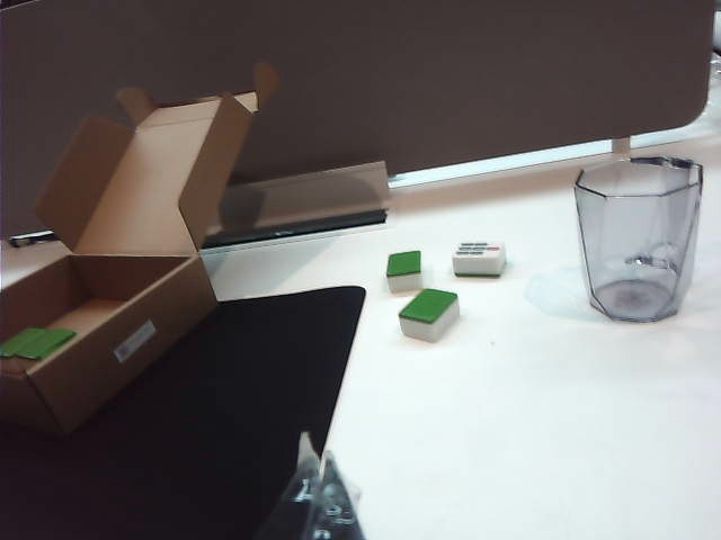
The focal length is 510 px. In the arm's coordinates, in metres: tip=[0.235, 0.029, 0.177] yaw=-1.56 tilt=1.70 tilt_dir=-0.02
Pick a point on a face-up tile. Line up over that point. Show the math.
Face-up tile: pixel (479, 258)
Spot straight below the gripper: below the image
Gap right in the image ≈ 0.081 m
Gap up in the image ≈ 0.363 m
Image right, in the arm's axes = (cos(yaw), sin(yaw)) = (cos(-1.56), sin(-1.56)) = (0.011, -1.000)
Image up, in the arm's axes = (-sin(yaw), cos(yaw)) = (1.000, 0.011)
Move = gap right × image right + gap up × image up = 0.081 × (0.011, -1.000) + 0.363 × (1.000, 0.011) = (0.364, -0.077) m
Target = tip + move = (0.235, 0.029) + (0.364, -0.077) = (0.599, -0.048) m
Distance to move = √(0.364² + (-0.077)²) = 0.372 m
Lined up before moving (within 0.02 m)? 0.372 ≥ 0.02, so no
